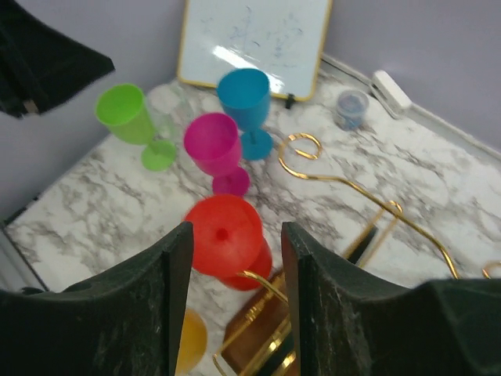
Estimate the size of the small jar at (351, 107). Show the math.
True size ≈ 7.7 cm
Opposite edges: (344, 129), (357, 90)
Apparent size = √((357 - 344)² + (129 - 90)²) = 41 px
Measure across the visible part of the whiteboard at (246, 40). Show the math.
True size ≈ 29.8 cm
Opposite edges: (182, 31), (321, 51)
Apparent size = √((321 - 182)² + (51 - 31)²) = 140 px
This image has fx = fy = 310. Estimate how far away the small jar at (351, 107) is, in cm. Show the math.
Depth = focal length · true size / apparent size = 310 · 7.7 / 41 = 58.2 cm
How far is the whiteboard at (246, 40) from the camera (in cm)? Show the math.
Depth = focal length · true size / apparent size = 310 · 29.8 / 140 = 66.0 cm
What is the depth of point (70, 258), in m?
0.57
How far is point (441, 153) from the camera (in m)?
0.58
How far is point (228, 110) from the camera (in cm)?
47.5
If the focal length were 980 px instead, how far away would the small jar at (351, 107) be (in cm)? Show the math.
Depth = focal length · true size / apparent size = 980 · 7.7 / 41 = 184.0 cm
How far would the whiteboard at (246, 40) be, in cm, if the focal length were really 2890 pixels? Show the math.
Depth = focal length · true size / apparent size = 2890 · 29.8 / 140 = 615.2 cm
